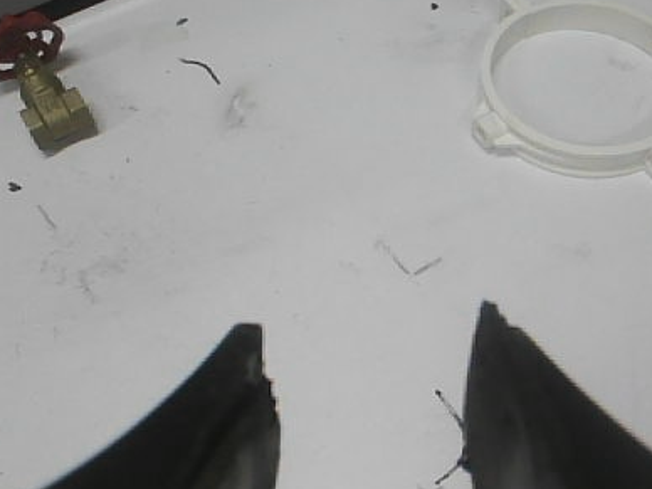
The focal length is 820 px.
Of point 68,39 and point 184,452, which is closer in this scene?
point 184,452

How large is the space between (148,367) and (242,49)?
0.209 meters

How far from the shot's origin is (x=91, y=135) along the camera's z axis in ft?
1.557

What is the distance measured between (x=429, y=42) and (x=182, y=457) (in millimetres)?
442

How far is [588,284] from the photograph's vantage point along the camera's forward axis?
0.400m

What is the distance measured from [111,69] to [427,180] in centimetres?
20.7

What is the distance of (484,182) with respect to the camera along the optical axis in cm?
43.8

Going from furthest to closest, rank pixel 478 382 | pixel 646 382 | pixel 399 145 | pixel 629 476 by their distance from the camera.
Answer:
pixel 399 145 > pixel 646 382 > pixel 478 382 > pixel 629 476

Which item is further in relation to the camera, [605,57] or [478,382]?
[605,57]

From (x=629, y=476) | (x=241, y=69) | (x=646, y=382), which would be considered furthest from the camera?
(x=241, y=69)

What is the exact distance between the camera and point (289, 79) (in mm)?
488

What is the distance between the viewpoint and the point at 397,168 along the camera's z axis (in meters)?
0.447

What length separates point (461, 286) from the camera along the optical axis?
1.332 ft

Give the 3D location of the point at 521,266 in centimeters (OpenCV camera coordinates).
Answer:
(9.8, 1.1, 40.9)

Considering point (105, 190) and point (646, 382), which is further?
point (105, 190)

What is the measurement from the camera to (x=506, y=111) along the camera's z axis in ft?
1.439

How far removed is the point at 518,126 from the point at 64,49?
0.281 m

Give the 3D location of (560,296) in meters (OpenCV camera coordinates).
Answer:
(0.114, 0.025, 0.398)

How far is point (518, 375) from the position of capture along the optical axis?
0.336 ft

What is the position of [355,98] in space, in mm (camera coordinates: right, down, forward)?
(17, -85, 476)

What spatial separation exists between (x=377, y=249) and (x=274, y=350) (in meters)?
0.073

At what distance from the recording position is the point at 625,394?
0.370 metres

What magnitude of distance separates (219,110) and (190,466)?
41.2 centimetres
